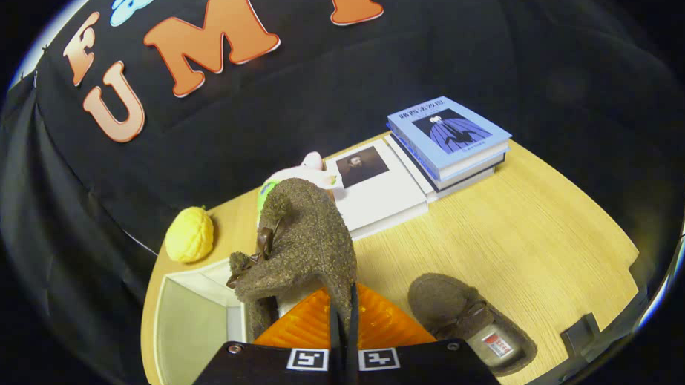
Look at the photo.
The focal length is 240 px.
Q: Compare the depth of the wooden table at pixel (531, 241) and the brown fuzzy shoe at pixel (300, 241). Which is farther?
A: wooden table
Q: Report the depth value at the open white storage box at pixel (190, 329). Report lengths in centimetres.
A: 27.8
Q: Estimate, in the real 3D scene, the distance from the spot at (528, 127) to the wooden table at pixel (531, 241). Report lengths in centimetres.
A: 71.4
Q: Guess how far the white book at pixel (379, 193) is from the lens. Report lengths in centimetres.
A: 46.1
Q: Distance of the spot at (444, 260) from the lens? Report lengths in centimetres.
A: 34.3
